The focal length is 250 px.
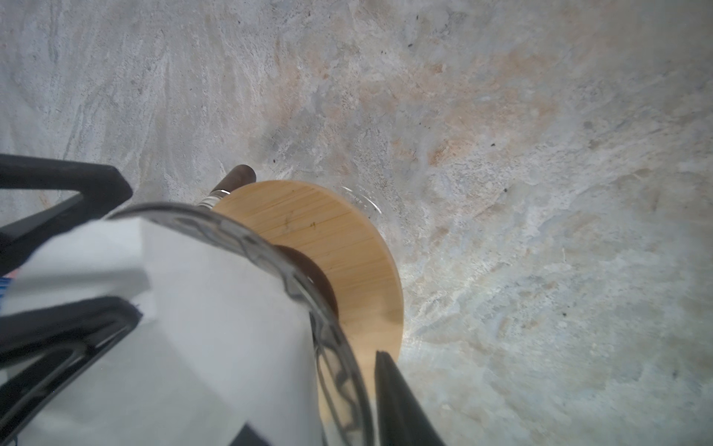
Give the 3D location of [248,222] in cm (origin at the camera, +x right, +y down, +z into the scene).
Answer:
(-4.4, 0.0, 12.4)

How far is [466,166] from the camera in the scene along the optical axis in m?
0.200

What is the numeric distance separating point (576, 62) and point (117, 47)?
436 mm

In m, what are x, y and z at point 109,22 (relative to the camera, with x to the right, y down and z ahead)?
(-0.255, -0.211, 0.281)

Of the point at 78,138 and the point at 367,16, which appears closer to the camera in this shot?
the point at 367,16

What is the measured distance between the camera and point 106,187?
0.101m

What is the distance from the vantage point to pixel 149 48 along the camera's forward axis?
0.271 meters

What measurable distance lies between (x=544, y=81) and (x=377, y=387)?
0.220 m

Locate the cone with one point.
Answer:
[215,309]

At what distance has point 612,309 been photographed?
0.187 m

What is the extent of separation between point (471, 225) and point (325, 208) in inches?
5.89

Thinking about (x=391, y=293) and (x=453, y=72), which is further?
(x=453, y=72)

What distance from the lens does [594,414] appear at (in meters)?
0.201

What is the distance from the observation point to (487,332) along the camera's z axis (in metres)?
0.215

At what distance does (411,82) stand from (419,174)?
0.069 metres

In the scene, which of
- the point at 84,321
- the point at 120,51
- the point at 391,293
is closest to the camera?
the point at 84,321

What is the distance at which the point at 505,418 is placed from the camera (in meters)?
0.222

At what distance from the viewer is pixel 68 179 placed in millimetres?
92
